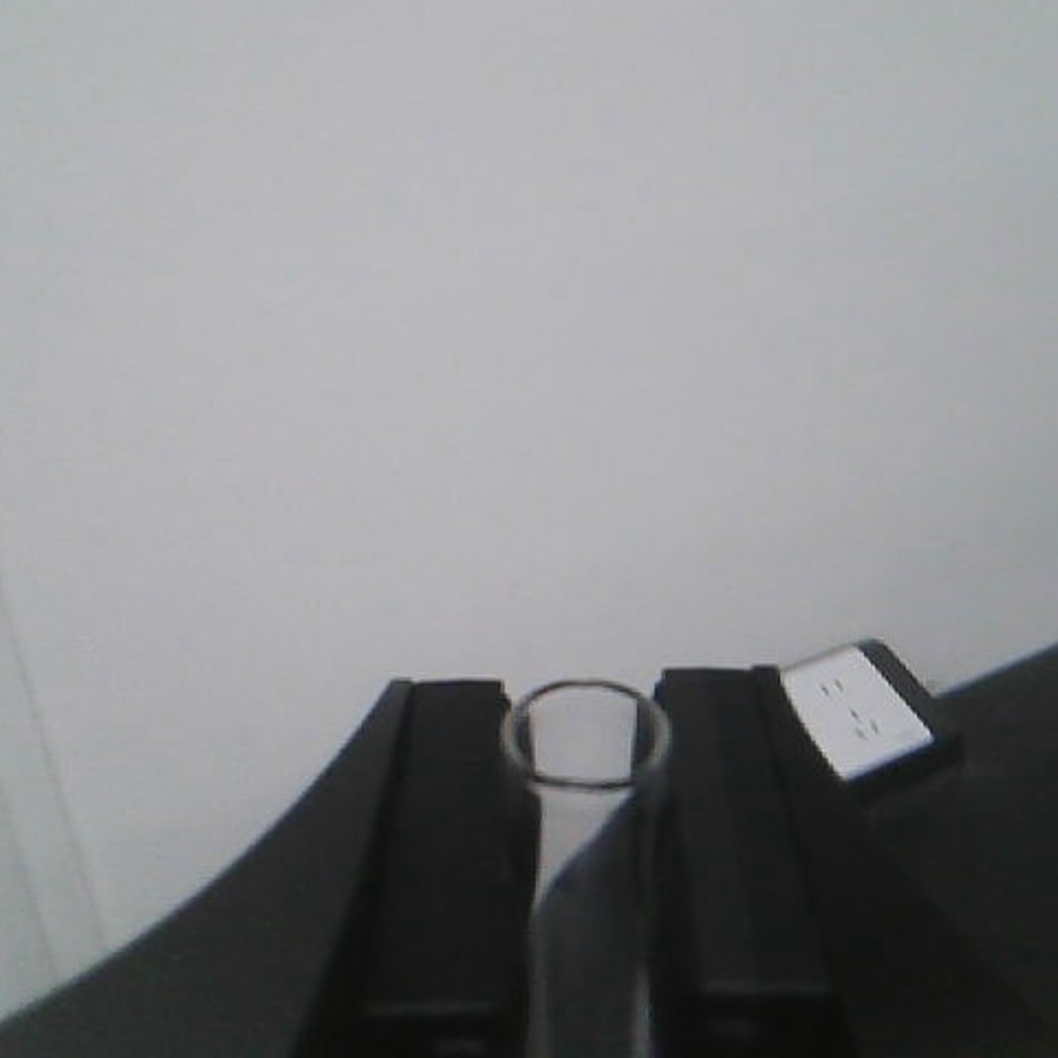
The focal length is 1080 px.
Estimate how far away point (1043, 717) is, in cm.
83.7
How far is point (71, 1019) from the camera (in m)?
0.068
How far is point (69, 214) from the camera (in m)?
0.562
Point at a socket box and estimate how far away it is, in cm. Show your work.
Location: (856, 710)
Edge pixels: (829, 654), (913, 780)
Apparent span = sqrt((913 - 829)^2 + (780 - 654)^2) = 151 px
Actual span: about 10.7 cm
Depth = focal length * actual span / apparent span = 1080 * 10.7 / 151 = 76.5 cm
